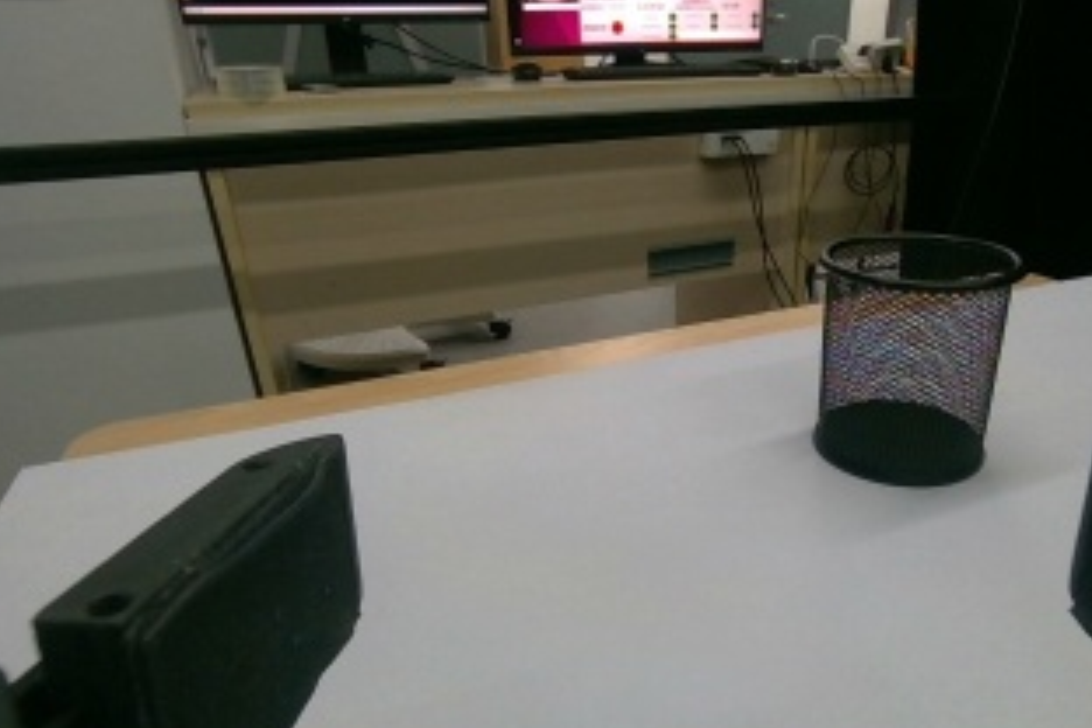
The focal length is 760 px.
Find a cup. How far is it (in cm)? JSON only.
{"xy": [915, 285], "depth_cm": 31.3}
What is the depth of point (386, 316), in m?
1.46
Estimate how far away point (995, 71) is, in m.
1.36
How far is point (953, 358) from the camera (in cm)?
32.7
